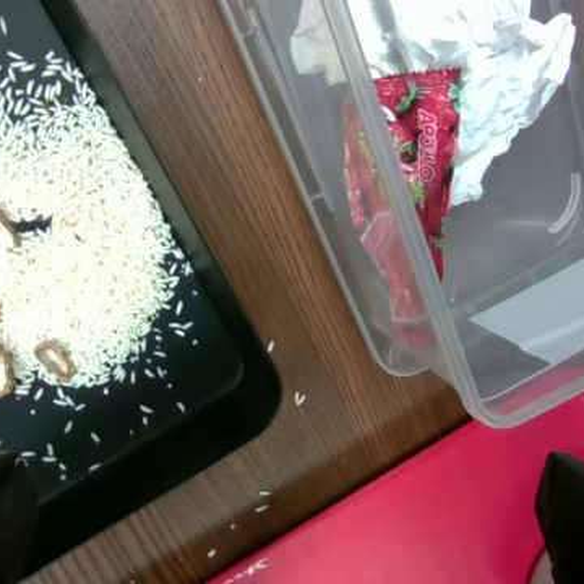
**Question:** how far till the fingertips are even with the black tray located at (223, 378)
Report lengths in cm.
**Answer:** 16cm

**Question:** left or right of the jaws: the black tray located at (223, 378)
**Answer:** left

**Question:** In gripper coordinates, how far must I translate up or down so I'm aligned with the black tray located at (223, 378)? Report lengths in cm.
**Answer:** 9cm down

